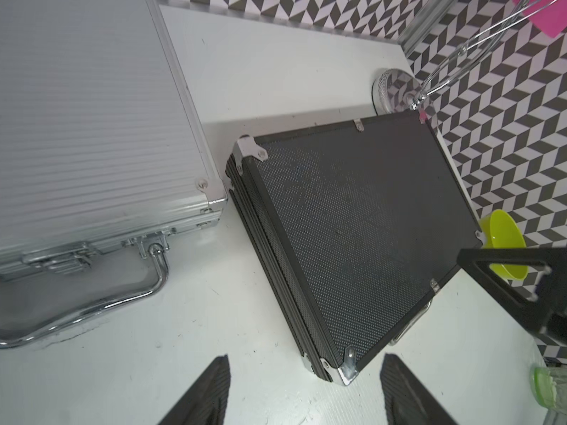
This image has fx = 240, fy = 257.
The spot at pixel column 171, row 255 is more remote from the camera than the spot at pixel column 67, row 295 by 43 mm.
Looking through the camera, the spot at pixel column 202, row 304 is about 207 mm away.
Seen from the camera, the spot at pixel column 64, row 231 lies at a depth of 127 mm.
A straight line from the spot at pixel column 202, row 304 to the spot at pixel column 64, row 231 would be 114 mm long.
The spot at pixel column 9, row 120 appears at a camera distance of 128 mm.
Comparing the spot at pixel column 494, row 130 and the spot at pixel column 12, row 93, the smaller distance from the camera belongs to the spot at pixel column 12, row 93.
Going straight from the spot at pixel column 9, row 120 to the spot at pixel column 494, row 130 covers 713 mm.
